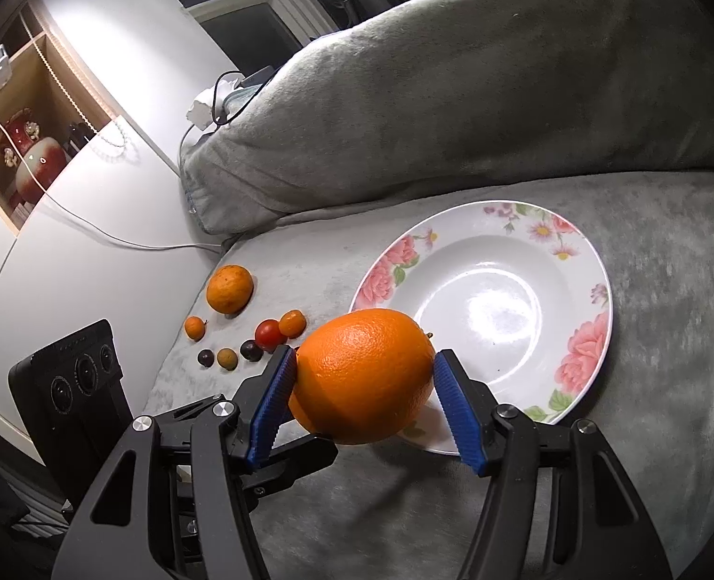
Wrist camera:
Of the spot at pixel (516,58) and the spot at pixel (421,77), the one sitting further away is the spot at pixel (421,77).
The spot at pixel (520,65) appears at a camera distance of 14.4 cm.
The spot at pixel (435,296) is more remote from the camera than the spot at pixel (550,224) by 5.3 cm.
